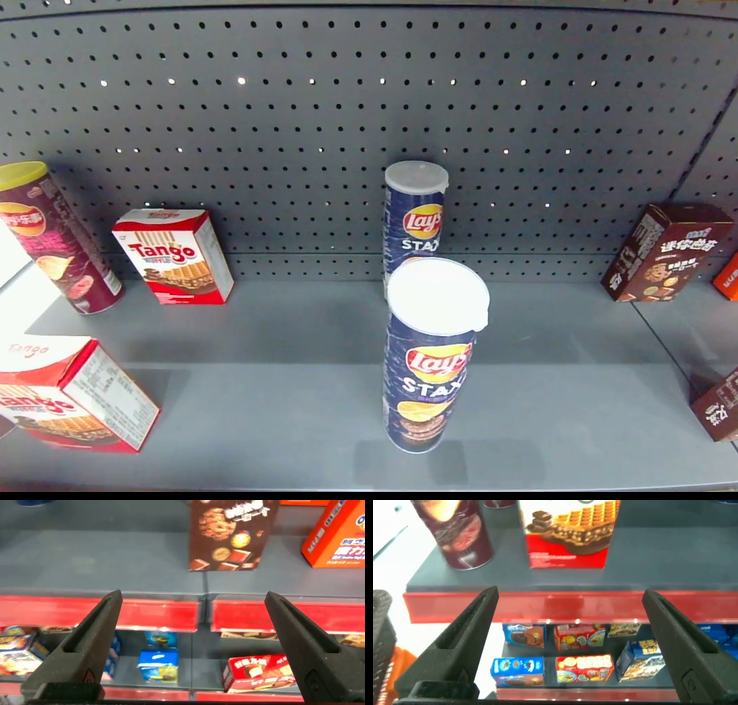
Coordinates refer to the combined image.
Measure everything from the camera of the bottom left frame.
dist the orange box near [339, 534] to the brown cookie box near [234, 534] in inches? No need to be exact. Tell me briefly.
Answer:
Somewhere around 5 inches.
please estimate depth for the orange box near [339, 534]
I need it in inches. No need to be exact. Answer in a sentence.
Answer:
The camera is 8 inches from the orange box near [339, 534].
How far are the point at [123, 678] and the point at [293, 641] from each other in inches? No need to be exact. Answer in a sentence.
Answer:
They're about 22 inches apart.
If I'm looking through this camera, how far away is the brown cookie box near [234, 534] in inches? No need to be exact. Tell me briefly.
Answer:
Estimated at 8 inches.
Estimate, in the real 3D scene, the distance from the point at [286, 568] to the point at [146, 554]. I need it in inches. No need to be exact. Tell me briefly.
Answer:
About 8 inches, straight-line.
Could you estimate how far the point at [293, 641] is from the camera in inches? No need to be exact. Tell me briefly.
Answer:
Depth: 4 inches.
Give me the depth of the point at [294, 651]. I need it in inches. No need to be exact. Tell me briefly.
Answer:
4 inches.
